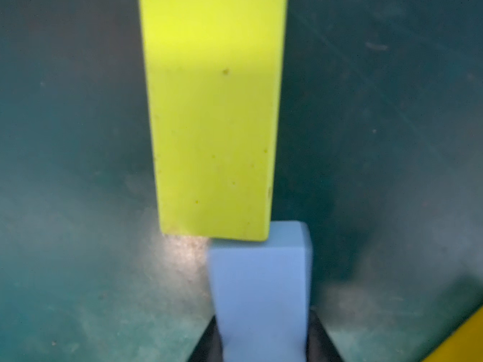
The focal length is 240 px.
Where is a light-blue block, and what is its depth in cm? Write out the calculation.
Pixel: (257, 273)
Edge pixels: (215, 309), (308, 309)
Size in pixels = 308 − 215 = 93 px
True size ≈ 2.8 cm
Distance = focal length × true size ÷ size in pixels = 240 × 2.8 ÷ 93 = 7.2 cm
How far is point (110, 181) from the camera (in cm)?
7.9
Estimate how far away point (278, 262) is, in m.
0.068
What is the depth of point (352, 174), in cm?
7.5
